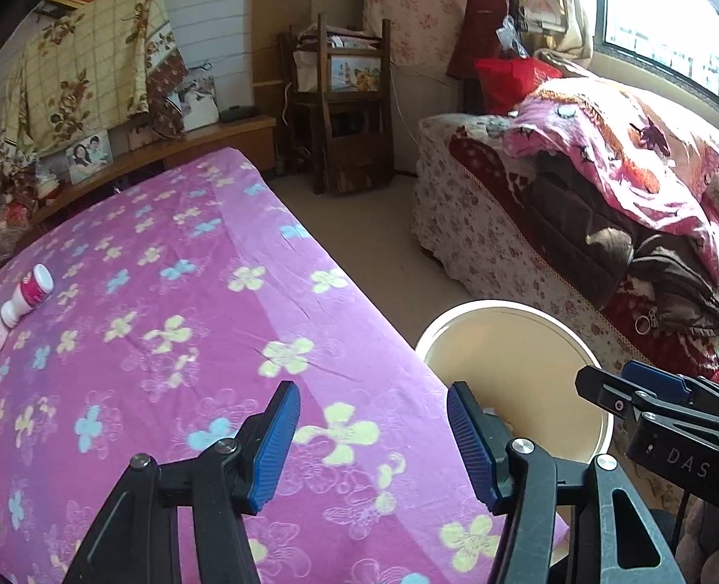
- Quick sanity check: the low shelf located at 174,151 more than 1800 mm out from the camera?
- nope
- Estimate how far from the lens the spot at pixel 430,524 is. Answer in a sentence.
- In camera coordinates, the spot at pixel 430,524 has a depth of 130 mm.
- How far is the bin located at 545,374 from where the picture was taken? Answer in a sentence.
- The camera's distance to the bin located at 545,374 comes out to 380 mm.
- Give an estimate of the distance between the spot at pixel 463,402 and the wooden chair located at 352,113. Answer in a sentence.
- The real-world distance between the spot at pixel 463,402 and the wooden chair located at 352,113 is approximately 1578 mm.
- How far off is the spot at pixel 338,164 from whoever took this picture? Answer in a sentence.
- The camera sees the spot at pixel 338,164 at a depth of 1309 mm.
